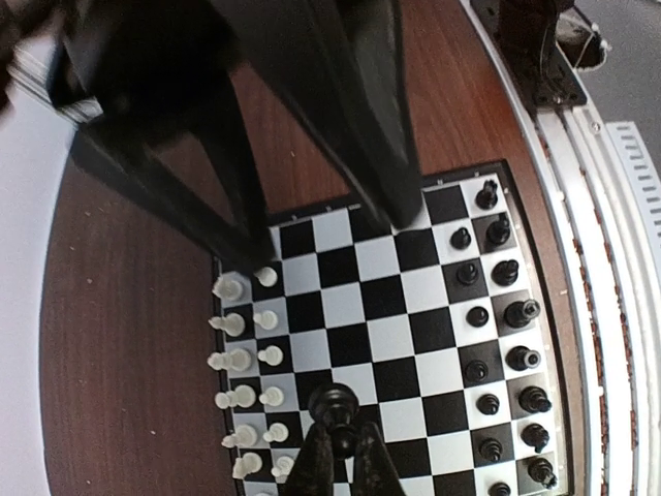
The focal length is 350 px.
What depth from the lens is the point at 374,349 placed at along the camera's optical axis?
254 millimetres

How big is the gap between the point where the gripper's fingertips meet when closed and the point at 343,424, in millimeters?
5

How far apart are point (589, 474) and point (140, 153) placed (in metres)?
0.35

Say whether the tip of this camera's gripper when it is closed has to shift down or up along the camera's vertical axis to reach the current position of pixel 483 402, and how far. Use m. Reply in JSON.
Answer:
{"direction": "down", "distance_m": 0.049}

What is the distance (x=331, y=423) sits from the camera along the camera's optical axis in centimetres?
9.5

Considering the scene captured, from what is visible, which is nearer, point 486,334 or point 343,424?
point 343,424

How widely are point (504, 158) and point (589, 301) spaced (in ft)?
0.46

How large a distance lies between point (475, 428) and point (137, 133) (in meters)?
0.26

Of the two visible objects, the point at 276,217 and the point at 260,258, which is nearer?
the point at 260,258

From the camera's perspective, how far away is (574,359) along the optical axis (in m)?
0.22

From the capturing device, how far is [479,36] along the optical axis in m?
0.32

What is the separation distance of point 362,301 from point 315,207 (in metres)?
0.09

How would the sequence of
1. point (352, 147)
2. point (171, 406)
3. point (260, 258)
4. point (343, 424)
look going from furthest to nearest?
point (171, 406), point (260, 258), point (343, 424), point (352, 147)

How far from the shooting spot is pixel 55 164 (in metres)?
0.50

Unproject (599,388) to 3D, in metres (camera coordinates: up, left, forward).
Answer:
(-0.105, -0.209, 0.214)

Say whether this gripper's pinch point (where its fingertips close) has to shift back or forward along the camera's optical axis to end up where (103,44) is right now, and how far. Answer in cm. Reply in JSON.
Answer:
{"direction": "back", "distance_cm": 3.3}

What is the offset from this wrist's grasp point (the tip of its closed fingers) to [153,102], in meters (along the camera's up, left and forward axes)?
(0.103, 0.062, 0.002)

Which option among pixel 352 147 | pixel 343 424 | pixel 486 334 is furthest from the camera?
pixel 486 334

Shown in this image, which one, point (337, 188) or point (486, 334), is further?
point (337, 188)

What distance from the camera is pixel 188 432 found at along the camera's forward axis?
29.6 cm

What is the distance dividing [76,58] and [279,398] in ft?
0.84

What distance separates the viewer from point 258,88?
1.258 feet

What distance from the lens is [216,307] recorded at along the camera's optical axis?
11.75 inches

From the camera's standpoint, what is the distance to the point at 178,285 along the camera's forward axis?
1.117 feet

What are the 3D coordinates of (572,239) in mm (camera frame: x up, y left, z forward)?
(16, -196, 249)

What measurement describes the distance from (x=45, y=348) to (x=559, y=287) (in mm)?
659

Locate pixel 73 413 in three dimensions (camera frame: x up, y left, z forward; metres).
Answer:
(-0.213, 0.364, 0.347)
